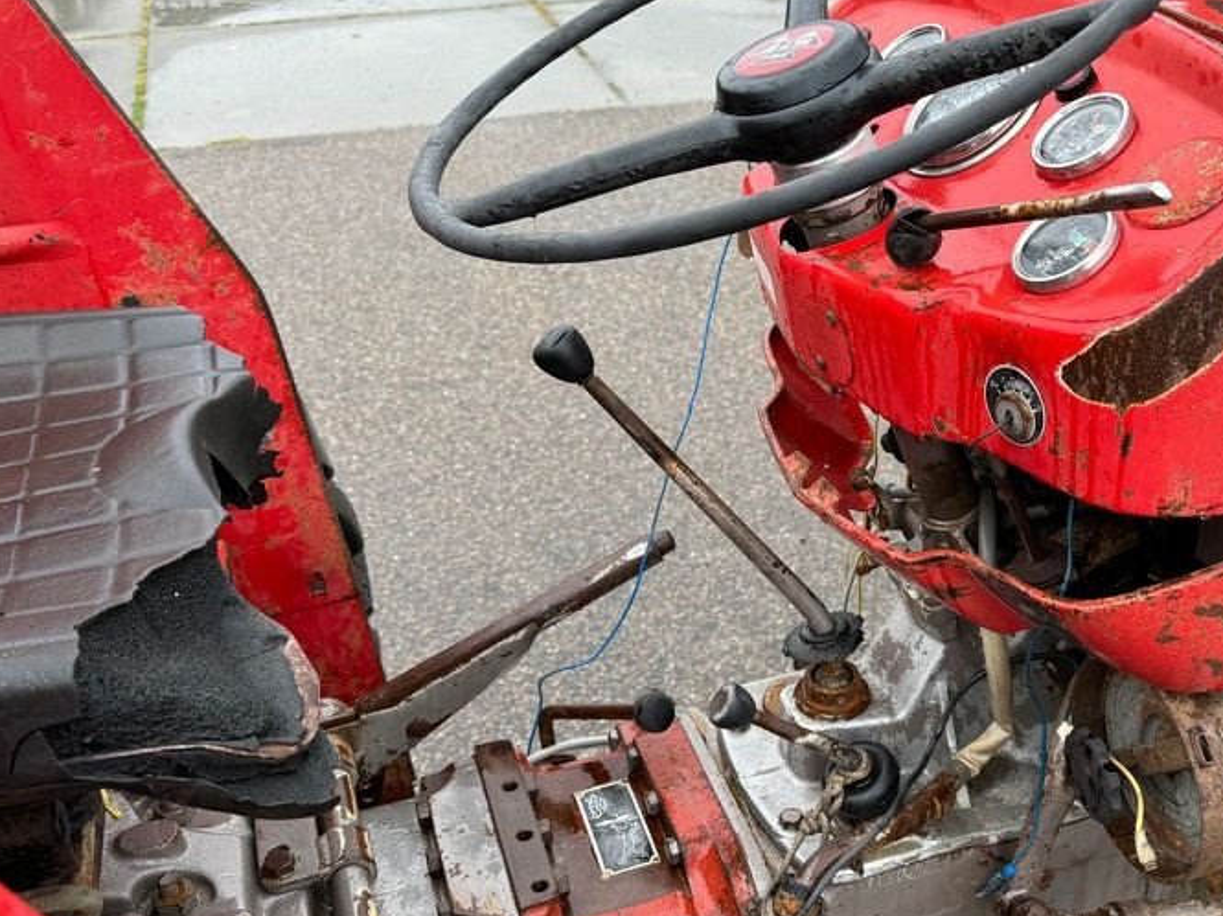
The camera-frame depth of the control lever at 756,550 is 137 cm.
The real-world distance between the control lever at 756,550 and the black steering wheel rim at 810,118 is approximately 38 cm.
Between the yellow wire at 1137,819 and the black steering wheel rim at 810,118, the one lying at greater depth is the yellow wire.
